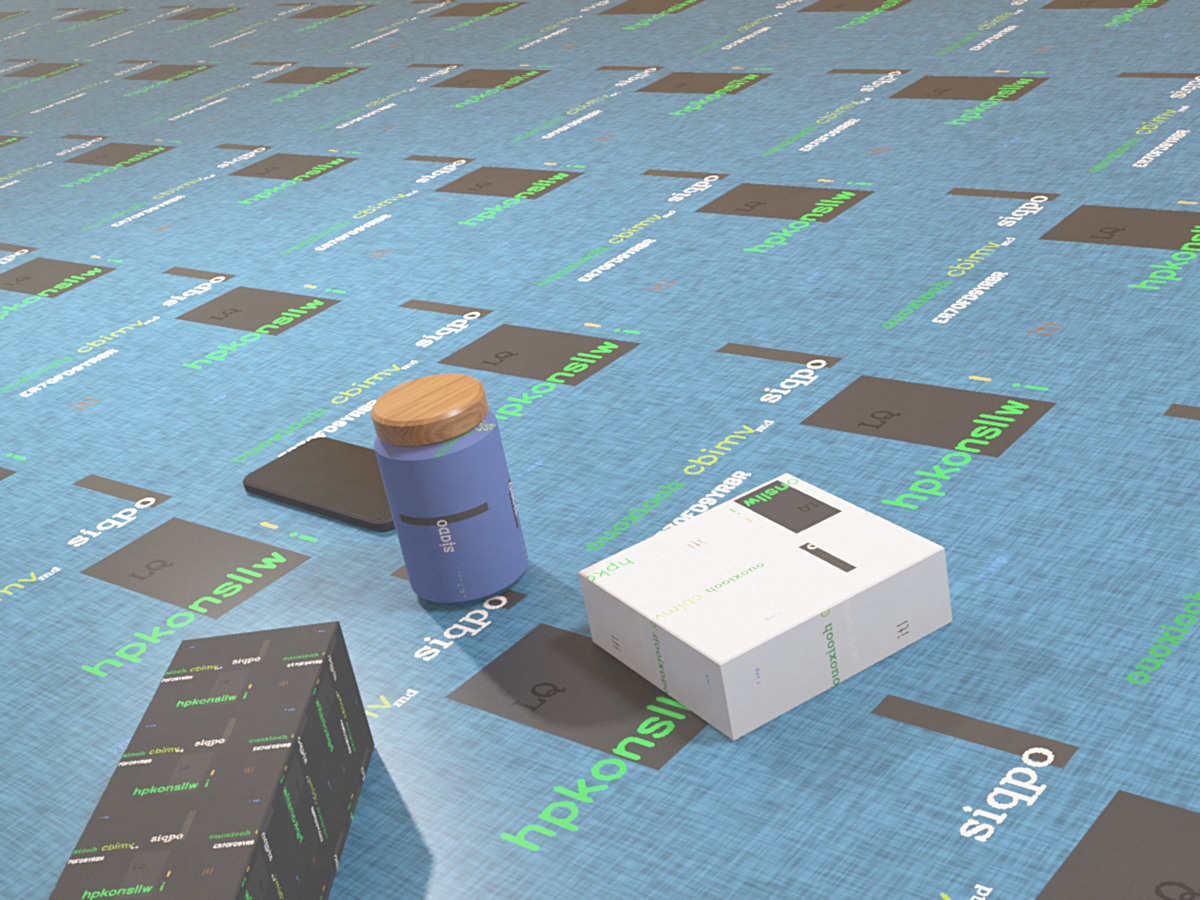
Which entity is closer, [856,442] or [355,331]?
[856,442]

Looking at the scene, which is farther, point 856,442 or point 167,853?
point 856,442

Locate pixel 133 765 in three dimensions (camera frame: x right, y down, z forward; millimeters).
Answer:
(-190, 128, 703)

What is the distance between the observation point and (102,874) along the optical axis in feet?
2.10

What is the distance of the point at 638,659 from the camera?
818mm

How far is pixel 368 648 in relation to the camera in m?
0.89

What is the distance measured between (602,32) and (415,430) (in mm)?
1362

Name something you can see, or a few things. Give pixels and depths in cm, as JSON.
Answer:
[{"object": "box", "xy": [766, 601], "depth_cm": 78.3}, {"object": "jar", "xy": [449, 489], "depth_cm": 87.9}]

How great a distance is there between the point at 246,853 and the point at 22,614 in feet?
1.37

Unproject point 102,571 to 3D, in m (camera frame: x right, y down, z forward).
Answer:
(-0.296, 0.072, 1.030)

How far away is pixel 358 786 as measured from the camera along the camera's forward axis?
2.545 ft

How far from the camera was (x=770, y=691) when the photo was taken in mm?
765

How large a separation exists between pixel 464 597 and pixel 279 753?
0.23m

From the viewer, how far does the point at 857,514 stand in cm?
84.0

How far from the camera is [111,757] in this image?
2.766 ft

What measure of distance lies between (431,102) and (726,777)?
1.35 meters

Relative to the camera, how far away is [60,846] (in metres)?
0.78

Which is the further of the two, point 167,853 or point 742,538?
point 742,538
